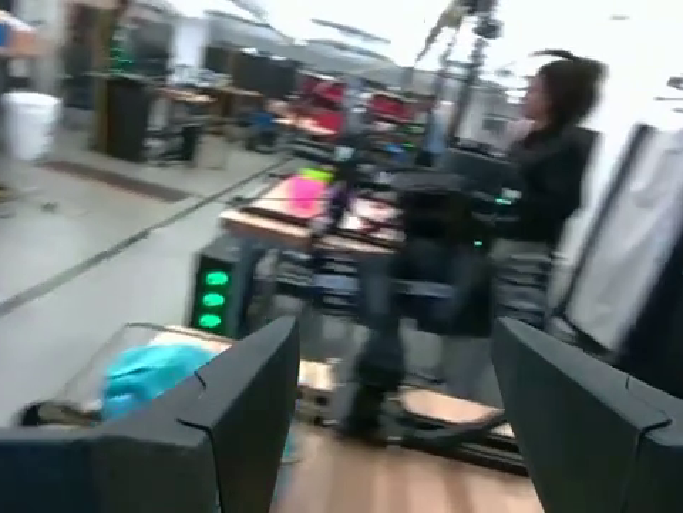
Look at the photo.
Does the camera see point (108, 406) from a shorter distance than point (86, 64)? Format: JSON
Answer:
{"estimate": true}
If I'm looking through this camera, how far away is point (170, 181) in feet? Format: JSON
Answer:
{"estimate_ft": 17.4}
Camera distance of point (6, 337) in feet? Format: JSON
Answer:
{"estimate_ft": 7.2}
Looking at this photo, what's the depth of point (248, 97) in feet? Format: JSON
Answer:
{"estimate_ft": 19.0}
